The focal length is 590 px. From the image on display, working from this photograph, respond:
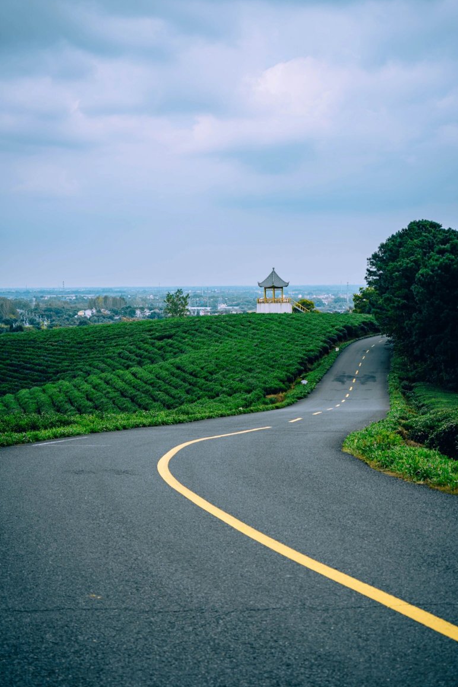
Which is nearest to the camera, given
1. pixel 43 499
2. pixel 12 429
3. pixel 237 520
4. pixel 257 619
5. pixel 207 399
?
pixel 257 619

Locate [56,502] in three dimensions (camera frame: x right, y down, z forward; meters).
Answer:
(-1.85, 1.71, 6.32)

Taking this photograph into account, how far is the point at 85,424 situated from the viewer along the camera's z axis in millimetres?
17639

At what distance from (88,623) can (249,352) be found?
4958 centimetres

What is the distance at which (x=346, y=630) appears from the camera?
10.6 feet

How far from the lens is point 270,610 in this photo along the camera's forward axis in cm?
350

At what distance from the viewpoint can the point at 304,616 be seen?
11.2 feet

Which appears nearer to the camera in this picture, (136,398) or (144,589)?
(144,589)

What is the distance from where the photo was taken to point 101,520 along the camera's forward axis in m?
5.58

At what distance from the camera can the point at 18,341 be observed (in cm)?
6836

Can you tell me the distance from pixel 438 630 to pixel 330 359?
54.3 meters

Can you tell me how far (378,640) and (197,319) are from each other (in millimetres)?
74644

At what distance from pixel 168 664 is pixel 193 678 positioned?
0.59 ft

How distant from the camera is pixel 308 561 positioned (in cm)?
430

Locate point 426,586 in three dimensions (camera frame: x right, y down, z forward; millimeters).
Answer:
(1277, 1570, 3778)

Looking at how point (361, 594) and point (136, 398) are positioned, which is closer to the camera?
point (361, 594)

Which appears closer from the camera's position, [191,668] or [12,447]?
[191,668]

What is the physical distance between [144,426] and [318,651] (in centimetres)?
1599

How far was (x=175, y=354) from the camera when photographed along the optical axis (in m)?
56.1

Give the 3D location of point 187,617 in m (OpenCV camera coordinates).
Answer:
(-0.24, 1.61, 3.44)

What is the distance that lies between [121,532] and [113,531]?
0.27ft

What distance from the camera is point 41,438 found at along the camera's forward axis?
13526 mm

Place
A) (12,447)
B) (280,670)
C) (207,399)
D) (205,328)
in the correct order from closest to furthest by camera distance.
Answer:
(280,670)
(12,447)
(207,399)
(205,328)
